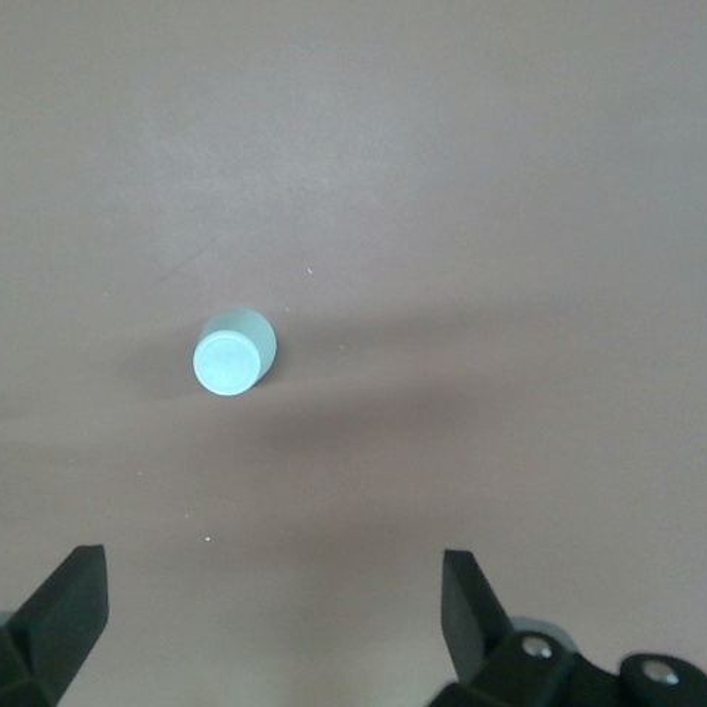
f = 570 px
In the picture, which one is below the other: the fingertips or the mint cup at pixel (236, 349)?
the fingertips
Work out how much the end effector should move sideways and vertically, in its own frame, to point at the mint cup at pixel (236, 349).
left: 5.4 centimetres, then up: 2.8 centimetres
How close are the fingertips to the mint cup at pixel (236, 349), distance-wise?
about 32.4 centimetres
